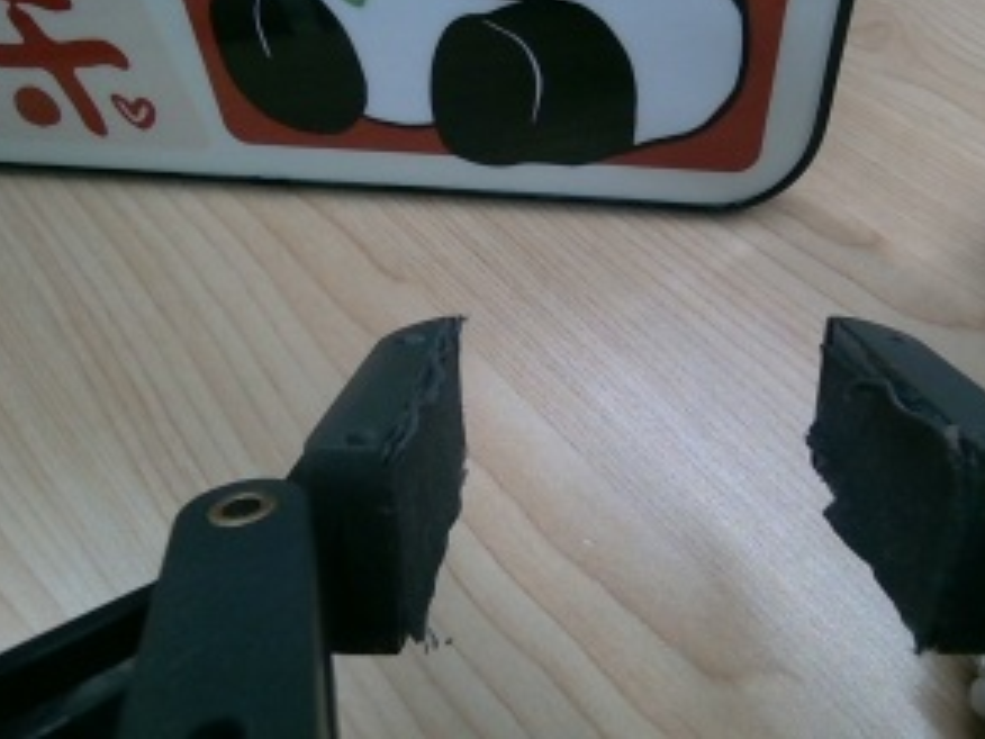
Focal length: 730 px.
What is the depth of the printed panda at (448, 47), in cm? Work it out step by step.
True span ~ 12.9 cm
Endpoints: (220, 47), (743, 47)
Span in pixels = 743 - 220 = 523 px
Distance = focal length * true span / span in pixels = 730 * 12.9 / 523 = 18.0 cm
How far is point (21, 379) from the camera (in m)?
0.20
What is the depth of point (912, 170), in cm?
19.8
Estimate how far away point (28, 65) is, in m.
0.20
